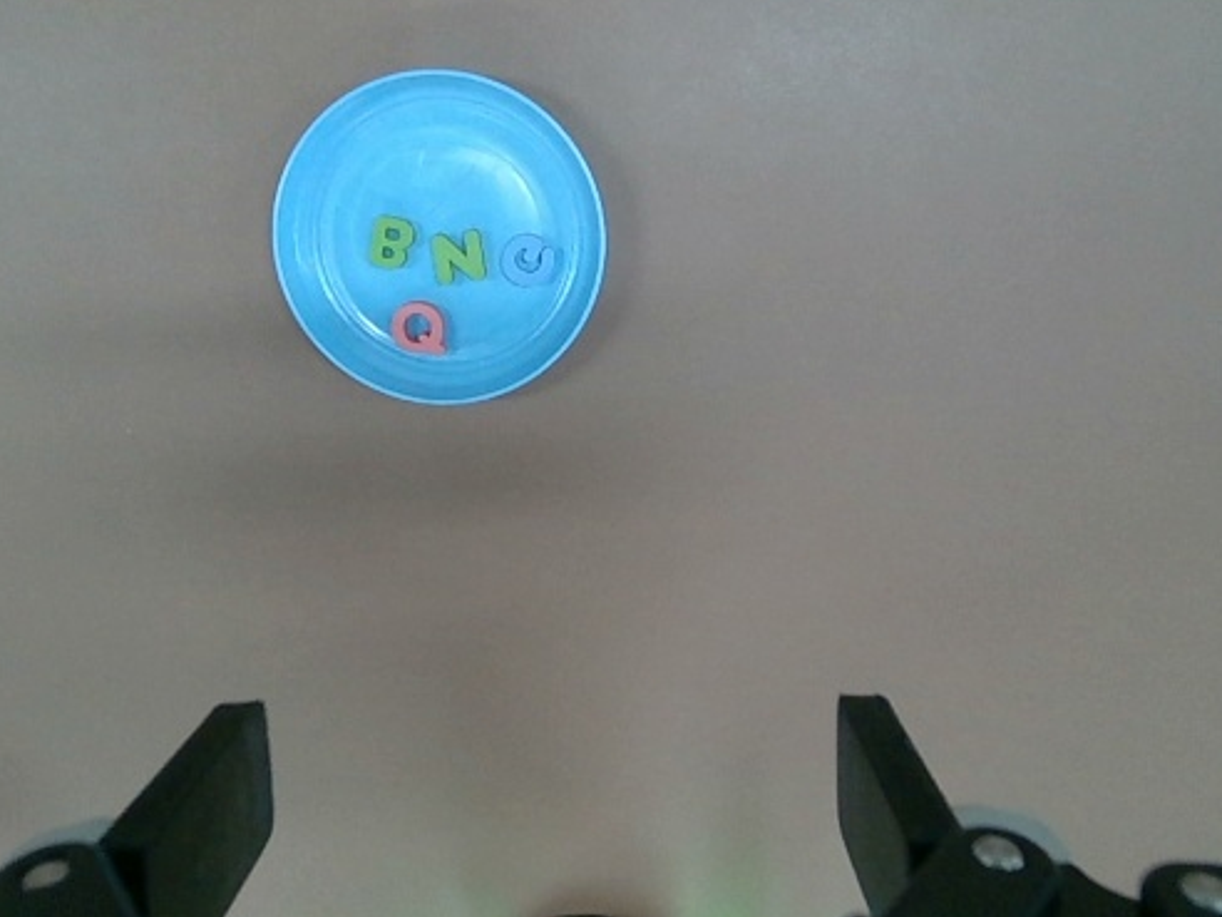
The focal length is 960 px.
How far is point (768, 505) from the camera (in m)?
0.622
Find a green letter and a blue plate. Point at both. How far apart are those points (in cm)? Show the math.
Green letter: at (453, 259), depth ≈ 58.7 cm
Blue plate: at (438, 205), depth ≈ 58.7 cm
Offset across the image ≈ 3.5 cm
Depth offset = 58.7 − 58.7 = 0.0 cm
Total distance = √(offset across the image² + depth offset²) = √(3.5² + 0.0²) = 3.5 cm
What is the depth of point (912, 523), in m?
0.621
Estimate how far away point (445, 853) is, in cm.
68.2
